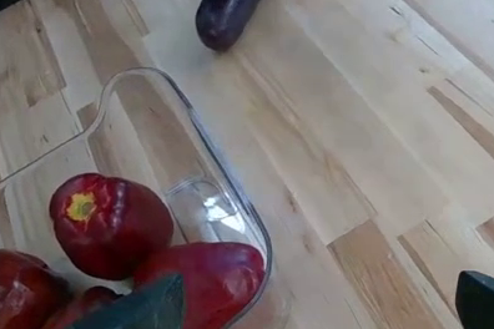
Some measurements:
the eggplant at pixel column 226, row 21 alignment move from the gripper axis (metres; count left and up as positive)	[+0.07, +0.10]
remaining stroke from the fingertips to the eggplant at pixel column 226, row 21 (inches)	12
